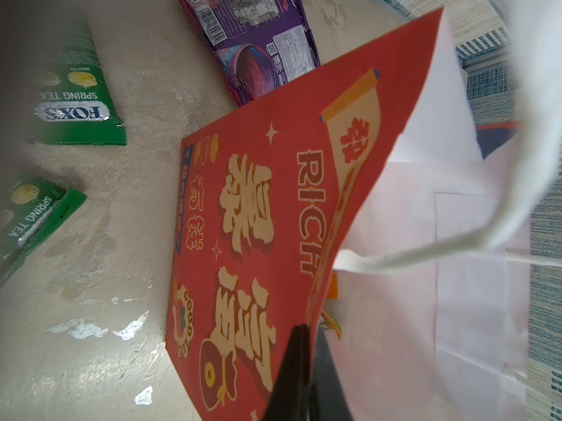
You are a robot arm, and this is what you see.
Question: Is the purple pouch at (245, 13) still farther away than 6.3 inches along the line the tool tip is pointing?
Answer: Yes.

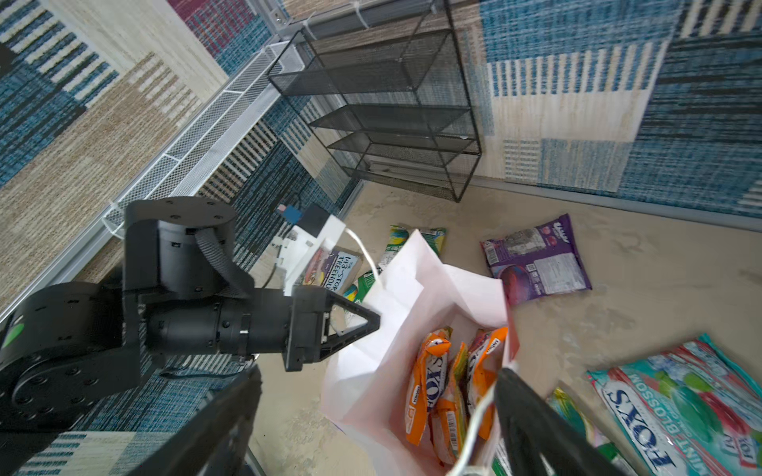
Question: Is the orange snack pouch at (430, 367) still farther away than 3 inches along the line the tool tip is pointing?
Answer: Yes.

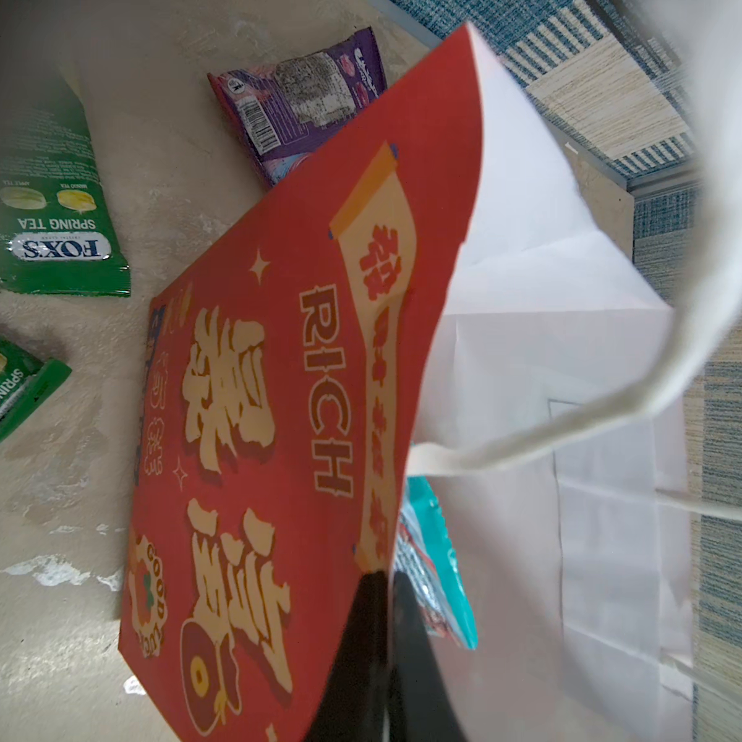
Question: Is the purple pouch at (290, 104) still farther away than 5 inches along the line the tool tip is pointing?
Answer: Yes.

